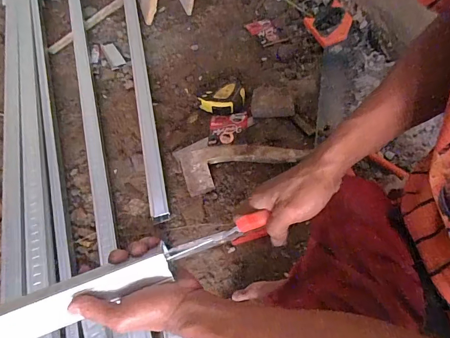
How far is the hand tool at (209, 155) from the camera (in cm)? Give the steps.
Edges: (188, 193), (309, 150)
Physical size across the line of sight ≈ 28.3 cm
Size in pixels = √((309 - 188)² + (193 - 150)²) = 128 px
Focal length ≈ 350 px
Distance from the camera = focal length × physical size / size in pixels = 350 × 28.3 / 128 = 77.4 cm
